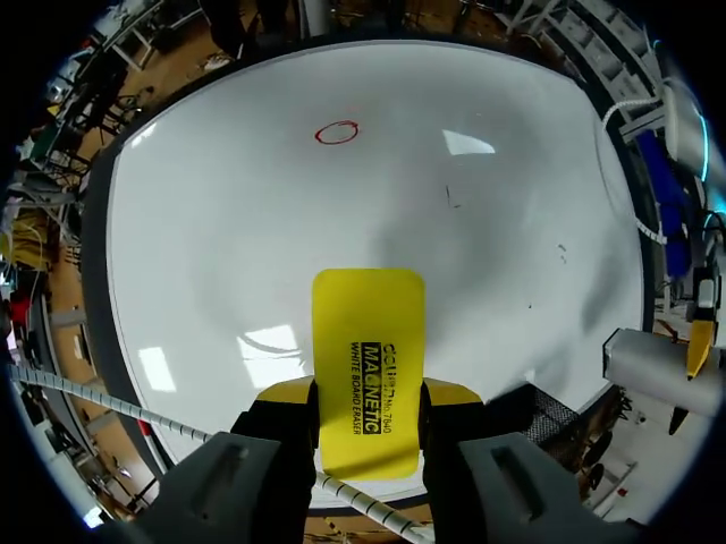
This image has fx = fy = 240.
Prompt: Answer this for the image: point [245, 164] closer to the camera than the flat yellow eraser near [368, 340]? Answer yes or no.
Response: no

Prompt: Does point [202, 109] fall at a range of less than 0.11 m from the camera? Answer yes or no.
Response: no

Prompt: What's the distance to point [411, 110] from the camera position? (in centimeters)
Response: Close to 20.1 cm.

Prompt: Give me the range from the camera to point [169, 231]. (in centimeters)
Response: I'd say 19.1 cm.

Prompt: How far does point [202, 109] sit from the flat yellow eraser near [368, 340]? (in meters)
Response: Close to 0.334 m.

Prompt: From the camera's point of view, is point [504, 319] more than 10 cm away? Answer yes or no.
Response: yes

